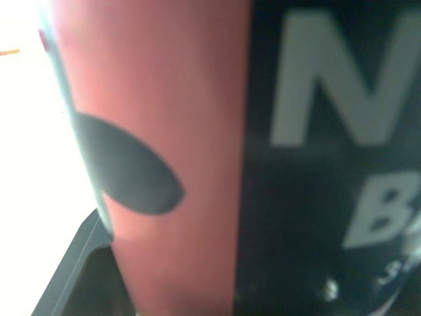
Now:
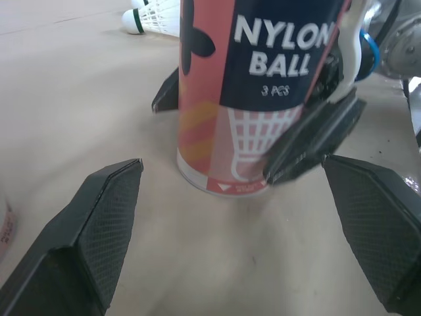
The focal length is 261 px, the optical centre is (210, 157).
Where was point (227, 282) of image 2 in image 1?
out of view
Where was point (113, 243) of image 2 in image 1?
on the gripper
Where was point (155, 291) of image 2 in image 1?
out of view
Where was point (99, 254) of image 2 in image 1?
on the gripper
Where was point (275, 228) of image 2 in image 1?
out of view
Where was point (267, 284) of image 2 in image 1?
out of view
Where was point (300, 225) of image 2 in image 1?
out of view
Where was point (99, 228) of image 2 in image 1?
on the gripper
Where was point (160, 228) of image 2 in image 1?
out of view
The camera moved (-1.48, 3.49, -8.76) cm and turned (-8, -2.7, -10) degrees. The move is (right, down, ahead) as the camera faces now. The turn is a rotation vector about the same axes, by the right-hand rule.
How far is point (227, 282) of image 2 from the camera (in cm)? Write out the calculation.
Match in image 1: out of view, so can't triangulate
Estimated depth ≈ 10.3 cm
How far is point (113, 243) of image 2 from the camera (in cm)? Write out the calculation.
Match in image 1: it moves with the camera, so can't triangulate
Estimated depth ≈ 7.0 cm
